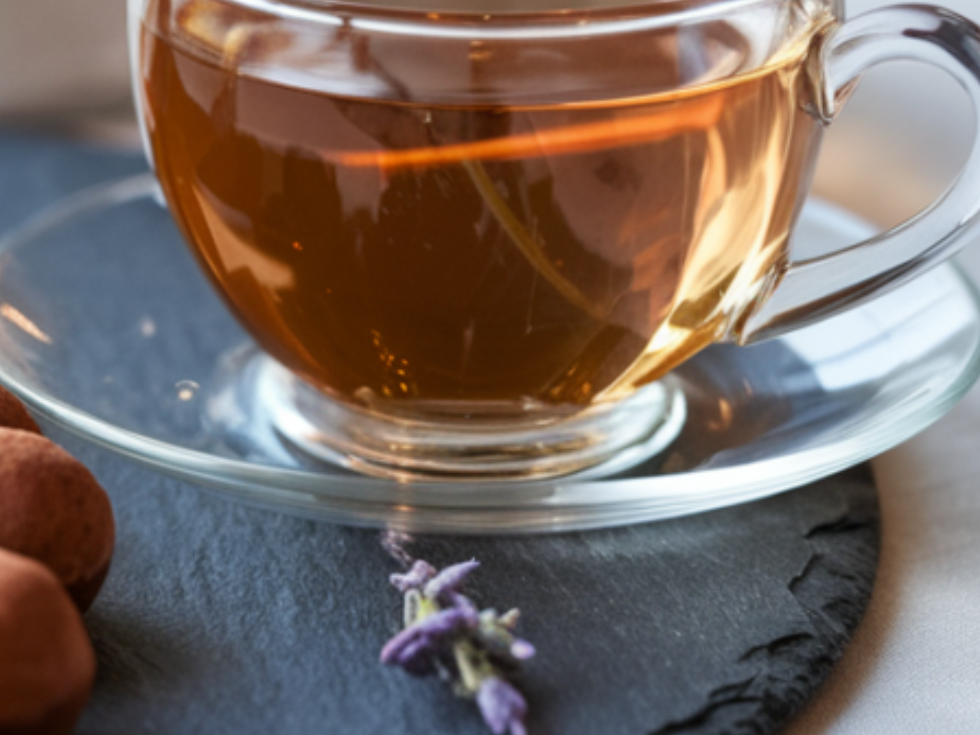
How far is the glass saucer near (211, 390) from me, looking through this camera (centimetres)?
~52 cm
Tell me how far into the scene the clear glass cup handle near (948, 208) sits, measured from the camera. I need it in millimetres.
~496 mm
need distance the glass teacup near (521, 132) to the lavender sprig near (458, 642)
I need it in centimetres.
~7 cm
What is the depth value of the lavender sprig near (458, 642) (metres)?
~0.45 m
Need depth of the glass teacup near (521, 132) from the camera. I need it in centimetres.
~47 cm
